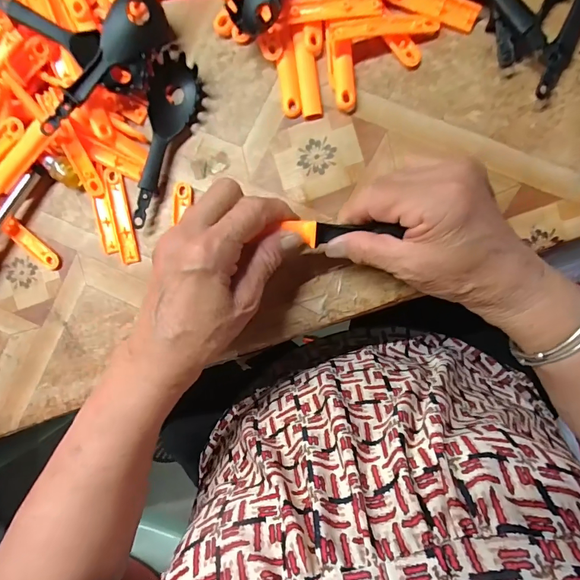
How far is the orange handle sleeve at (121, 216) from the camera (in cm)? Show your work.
Opposite edges: (112, 170), (132, 263)
True span ≈ 7.8 cm
Apparent span = √((132 − 112)² + (263 − 170)²) = 95 px
Focal length ≈ 380 px
Distance from the camera = focal length × true span ÷ apparent span = 380 × 7.8 ÷ 95 = 31.2 cm
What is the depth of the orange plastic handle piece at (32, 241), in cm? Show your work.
Opposite edges: (6, 223), (60, 268)
True span ≈ 6.0 cm
Apparent span = √((60 − 6)² + (268 − 223)²) = 70 px
Distance from the camera = focal length × true span ÷ apparent span = 380 × 6.0 ÷ 70 = 32.6 cm
